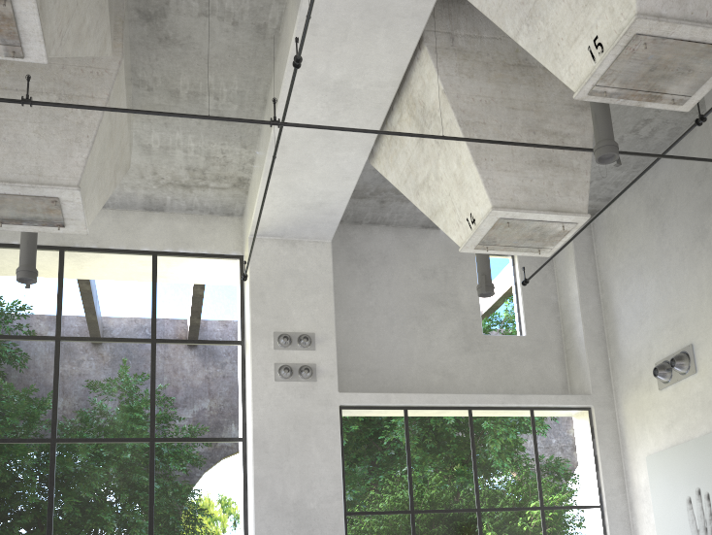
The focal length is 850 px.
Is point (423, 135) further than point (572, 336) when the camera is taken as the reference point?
No

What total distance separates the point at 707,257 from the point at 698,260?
0.21 meters

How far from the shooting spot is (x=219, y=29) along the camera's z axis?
433 inches

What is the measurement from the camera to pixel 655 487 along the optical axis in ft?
43.6

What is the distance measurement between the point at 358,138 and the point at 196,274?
19.6 meters

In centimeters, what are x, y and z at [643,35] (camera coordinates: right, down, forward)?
(233, -186, 713)

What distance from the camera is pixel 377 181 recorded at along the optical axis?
574 inches

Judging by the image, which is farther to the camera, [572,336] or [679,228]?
[572,336]

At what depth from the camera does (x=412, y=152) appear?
11.2 meters

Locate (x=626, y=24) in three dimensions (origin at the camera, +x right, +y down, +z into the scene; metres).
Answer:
(2.18, -1.93, 7.11)

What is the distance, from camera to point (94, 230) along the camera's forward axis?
14.8m

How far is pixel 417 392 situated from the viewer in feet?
48.9

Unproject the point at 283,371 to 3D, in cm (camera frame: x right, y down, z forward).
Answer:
(-116, 166, 1358)

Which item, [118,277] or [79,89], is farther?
[118,277]

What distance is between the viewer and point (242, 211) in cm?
1534

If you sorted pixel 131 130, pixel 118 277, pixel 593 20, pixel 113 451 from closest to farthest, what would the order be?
pixel 593 20 < pixel 131 130 < pixel 113 451 < pixel 118 277

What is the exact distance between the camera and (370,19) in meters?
9.77

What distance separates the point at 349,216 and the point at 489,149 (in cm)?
605

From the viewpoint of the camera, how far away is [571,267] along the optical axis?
15874 mm

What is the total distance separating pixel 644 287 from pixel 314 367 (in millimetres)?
5671

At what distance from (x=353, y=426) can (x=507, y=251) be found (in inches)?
878

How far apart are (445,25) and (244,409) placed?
698cm

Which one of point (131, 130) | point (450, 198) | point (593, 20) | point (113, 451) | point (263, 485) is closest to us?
point (593, 20)
